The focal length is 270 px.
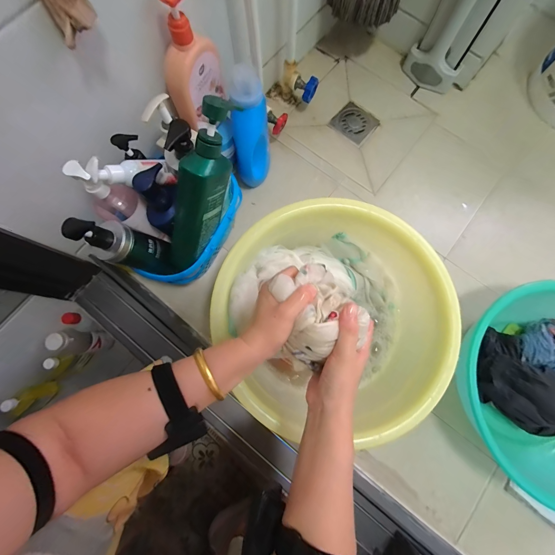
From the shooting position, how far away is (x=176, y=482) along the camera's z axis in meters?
0.698

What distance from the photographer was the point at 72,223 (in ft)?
1.192

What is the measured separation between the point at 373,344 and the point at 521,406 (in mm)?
272

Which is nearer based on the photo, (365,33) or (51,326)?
(51,326)

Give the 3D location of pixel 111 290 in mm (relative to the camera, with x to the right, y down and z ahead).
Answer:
(-359, 28, 584)

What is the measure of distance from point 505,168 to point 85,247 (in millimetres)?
977

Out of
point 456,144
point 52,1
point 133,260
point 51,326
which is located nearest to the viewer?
point 52,1

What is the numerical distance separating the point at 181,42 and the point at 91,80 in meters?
0.139

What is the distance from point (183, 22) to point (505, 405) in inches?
32.15

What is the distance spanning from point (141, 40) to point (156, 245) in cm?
29.9

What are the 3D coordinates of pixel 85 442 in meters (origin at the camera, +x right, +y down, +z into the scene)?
(-0.170, 0.146, 0.239)

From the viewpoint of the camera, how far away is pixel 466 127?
0.702m

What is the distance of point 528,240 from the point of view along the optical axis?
0.621 m

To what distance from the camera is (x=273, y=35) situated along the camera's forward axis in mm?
577

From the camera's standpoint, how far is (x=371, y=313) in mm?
552

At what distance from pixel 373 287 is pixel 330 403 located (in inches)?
11.69

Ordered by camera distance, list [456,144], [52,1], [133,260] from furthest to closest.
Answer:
[456,144]
[133,260]
[52,1]

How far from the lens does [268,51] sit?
1.972ft

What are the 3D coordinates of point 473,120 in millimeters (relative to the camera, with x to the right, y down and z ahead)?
(515, -411, 708)

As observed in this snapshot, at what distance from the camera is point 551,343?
1.683 feet

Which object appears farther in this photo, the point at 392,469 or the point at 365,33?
the point at 365,33

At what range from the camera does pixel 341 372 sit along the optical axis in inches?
11.53
